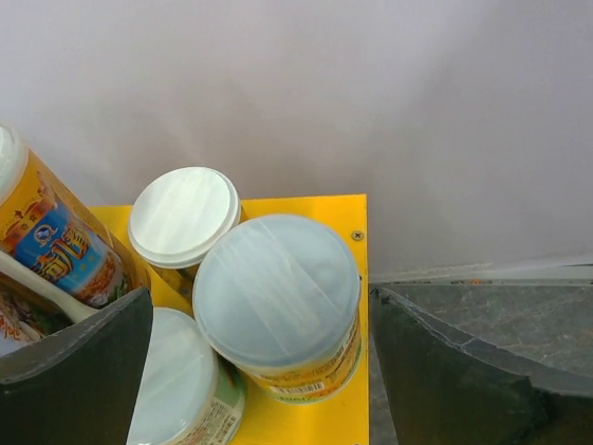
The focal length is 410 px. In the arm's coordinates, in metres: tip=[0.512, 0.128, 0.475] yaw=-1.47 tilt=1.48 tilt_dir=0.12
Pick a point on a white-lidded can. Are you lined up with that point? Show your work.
White-lidded can: pixel (188, 409)
Spot straight below the gripper: (274, 332)
Error right in the picture ≈ -0.042 m
Error up in the picture ≈ -0.025 m
Picture right, in the arm's axes = (cos(yaw), sin(yaw)) = (cos(-1.47), sin(-1.47)) = (0.101, -0.995)
Picture up, in the arm's axes = (-sin(yaw), cos(yaw)) = (0.995, 0.101)
Move = error right · picture right + error up · picture up = -0.042 · (0.101, -0.995) + (-0.025) · (0.995, 0.101) = (-0.029, 0.039) m
New position = tip + move = (0.512, 0.128) + (-0.029, 0.039) = (0.483, 0.167) m
Length of the move = √((-0.029)² + 0.039²) = 0.049 m
Lined up (within 0.02 m)? 0.049 ≥ 0.02, so no
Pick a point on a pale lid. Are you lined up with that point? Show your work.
Pale lid: pixel (276, 295)
Spot straight below the gripper: (274, 332)
Error right in the picture ≈ 0.002 m
Error up in the picture ≈ 0.017 m
Picture right, in the arm's axes = (cos(yaw), sin(yaw)) = (cos(-1.47), sin(-1.47)) = (0.101, -0.995)
Picture up, in the arm's axes = (-sin(yaw), cos(yaw)) = (0.995, 0.101)
Move = error right · picture right + error up · picture up = 0.002 · (0.101, -0.995) + 0.017 · (0.995, 0.101) = (0.017, 0.000) m
New position = tip + move = (0.512, 0.128) + (0.017, 0.000) = (0.529, 0.128) m
Length of the move = √(0.017² + 0.000²) = 0.017 m
Lined up (within 0.02 m)? 0.017 < 0.02, so yes
